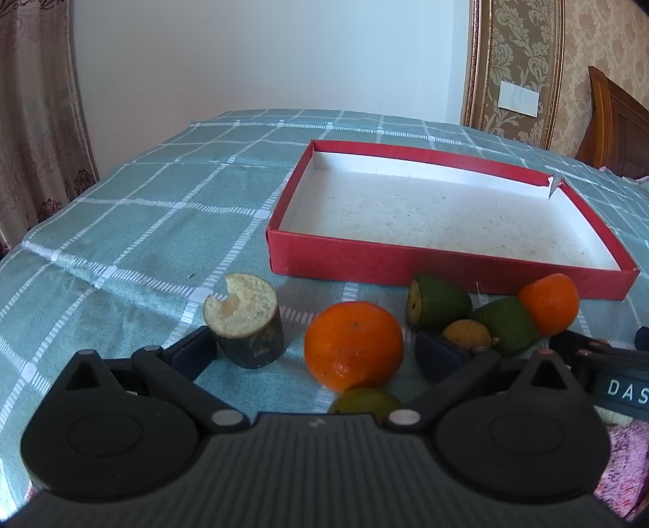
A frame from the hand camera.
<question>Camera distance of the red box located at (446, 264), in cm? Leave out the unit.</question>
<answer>16.0</answer>
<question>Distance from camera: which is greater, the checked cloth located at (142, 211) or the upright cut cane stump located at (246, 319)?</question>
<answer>checked cloth</answer>
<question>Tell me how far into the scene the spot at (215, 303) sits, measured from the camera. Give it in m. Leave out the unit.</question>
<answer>0.131</answer>
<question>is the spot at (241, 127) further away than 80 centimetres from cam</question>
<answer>No.</answer>
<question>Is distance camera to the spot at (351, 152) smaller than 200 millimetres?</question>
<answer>No.</answer>
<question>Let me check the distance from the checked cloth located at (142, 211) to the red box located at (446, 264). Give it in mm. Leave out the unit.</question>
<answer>276</answer>
